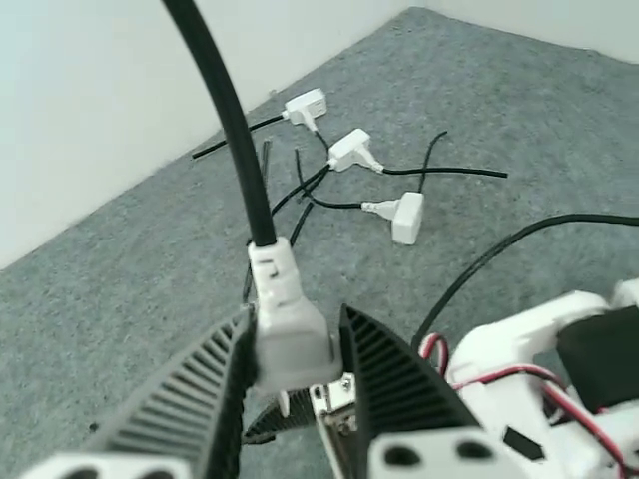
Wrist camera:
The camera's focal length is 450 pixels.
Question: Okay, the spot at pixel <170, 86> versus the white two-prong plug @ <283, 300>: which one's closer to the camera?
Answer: The white two-prong plug @ <283, 300>.

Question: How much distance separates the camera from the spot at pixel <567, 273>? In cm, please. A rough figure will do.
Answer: 40cm.

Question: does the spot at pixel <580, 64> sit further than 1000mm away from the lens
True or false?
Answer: False.

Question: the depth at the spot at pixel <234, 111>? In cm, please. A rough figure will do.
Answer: 10cm.

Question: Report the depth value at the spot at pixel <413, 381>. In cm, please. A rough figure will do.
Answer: 9cm.

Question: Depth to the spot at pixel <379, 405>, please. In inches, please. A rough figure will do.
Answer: 3in.

